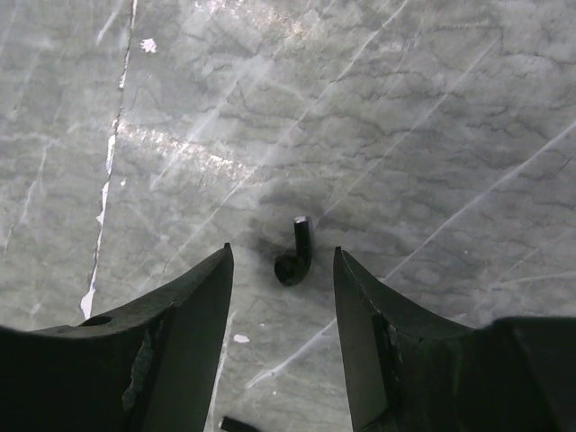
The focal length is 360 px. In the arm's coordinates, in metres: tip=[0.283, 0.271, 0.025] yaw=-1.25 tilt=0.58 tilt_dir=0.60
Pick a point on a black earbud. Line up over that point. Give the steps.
Black earbud: pixel (292, 266)
Where the gripper would land: (288, 245)
Gap right in the picture ≈ 0.003 m
Gap up in the picture ≈ -0.007 m
Picture right, in the arm's axes = (cos(yaw), sin(yaw)) = (cos(-1.25), sin(-1.25)) = (0.315, -0.949)
Picture up, in the arm's axes = (-sin(yaw), cos(yaw)) = (0.949, 0.315)
Move = gap right * picture right + gap up * picture up = 0.003 * (0.315, -0.949) + (-0.007) * (0.949, 0.315) = (-0.006, -0.005) m
New position = tip + move = (0.283, 0.271) + (-0.006, -0.005) = (0.277, 0.266) m
Distance to move = sqrt((-0.006)^2 + (-0.005)^2) = 0.008 m
Lined up before the move (within 0.02 m)? 0.008 < 0.02, so yes
